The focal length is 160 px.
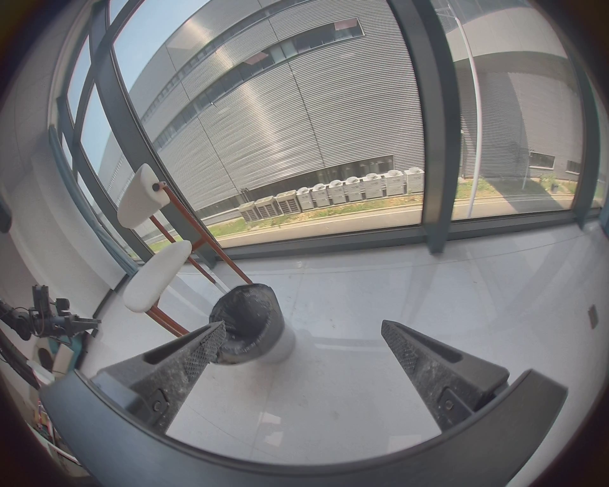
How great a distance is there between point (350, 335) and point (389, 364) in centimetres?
17.1

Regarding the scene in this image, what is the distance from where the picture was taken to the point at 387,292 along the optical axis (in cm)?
61.9

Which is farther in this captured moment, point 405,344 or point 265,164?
point 265,164

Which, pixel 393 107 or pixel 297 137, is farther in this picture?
pixel 297 137

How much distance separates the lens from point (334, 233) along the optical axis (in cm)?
91.0

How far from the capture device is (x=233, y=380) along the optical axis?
52.7 centimetres

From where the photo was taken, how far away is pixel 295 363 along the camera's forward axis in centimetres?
53.0

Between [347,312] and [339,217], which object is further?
[339,217]

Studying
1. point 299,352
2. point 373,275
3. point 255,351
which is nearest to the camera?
point 255,351

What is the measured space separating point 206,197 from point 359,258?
0.984 m

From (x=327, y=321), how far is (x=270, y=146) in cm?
77.9

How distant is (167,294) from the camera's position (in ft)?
3.770

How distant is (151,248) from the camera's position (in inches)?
67.66

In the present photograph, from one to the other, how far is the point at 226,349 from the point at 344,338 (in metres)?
0.403

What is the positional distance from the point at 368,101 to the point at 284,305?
0.917 metres

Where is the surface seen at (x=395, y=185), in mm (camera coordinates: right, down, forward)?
(404, -261, 651)

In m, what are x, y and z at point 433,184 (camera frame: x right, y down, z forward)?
(0.513, -0.237, 0.526)

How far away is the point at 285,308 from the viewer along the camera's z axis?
2.411ft

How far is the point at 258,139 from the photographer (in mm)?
645

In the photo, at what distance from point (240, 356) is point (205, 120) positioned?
0.979m

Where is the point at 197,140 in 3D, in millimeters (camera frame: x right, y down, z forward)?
(-556, -541, 679)

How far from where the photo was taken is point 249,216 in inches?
37.90

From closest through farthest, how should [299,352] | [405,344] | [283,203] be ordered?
1. [405,344]
2. [299,352]
3. [283,203]
